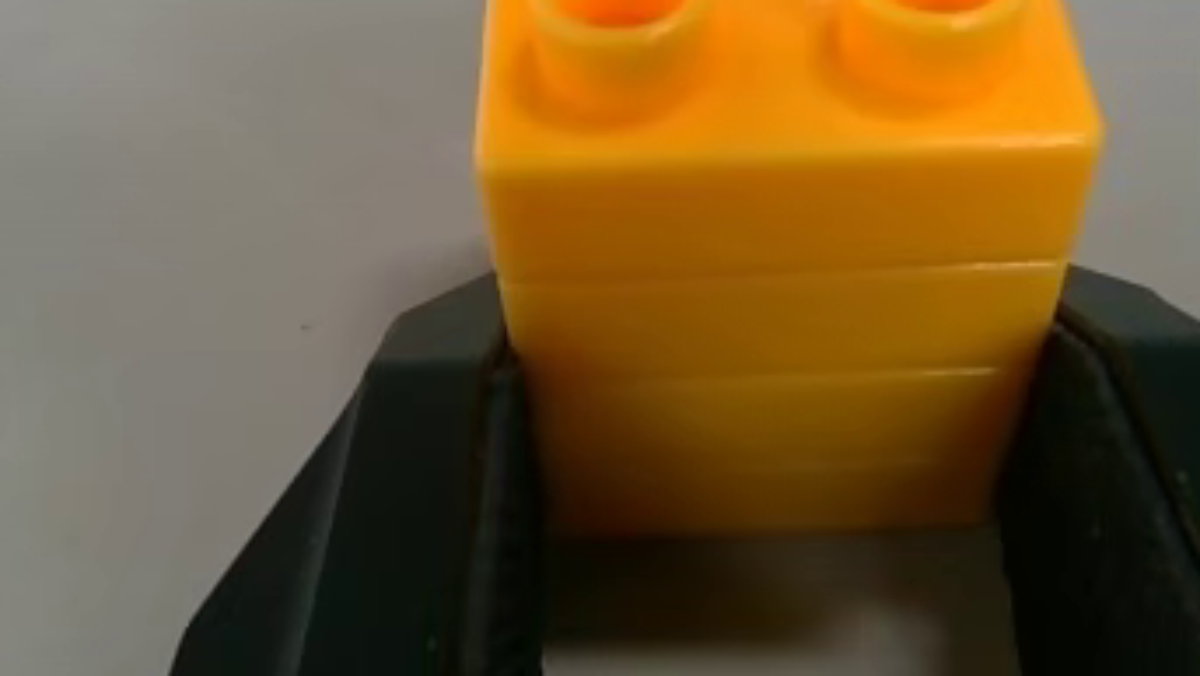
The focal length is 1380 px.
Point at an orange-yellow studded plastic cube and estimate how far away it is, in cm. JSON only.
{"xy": [781, 138], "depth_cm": 7.3}
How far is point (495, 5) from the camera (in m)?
0.083
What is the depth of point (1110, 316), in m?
0.085
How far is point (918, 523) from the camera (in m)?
0.088
